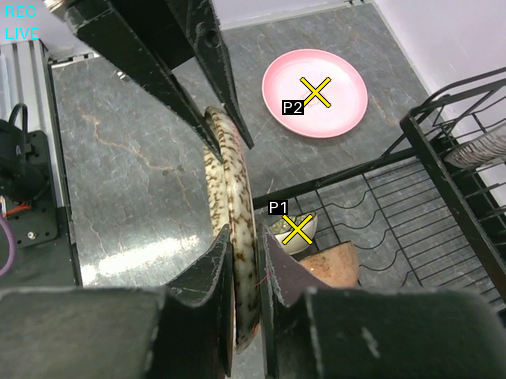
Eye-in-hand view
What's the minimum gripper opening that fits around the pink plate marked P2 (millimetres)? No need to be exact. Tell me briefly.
Somewhere near 199 mm.
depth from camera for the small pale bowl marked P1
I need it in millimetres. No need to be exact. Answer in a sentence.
It's 416 mm away.
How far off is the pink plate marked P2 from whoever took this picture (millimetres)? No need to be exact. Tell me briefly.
Somewhere near 600 mm.
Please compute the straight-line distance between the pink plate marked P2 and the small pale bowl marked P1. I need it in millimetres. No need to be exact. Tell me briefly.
Somewhere around 311 mm.
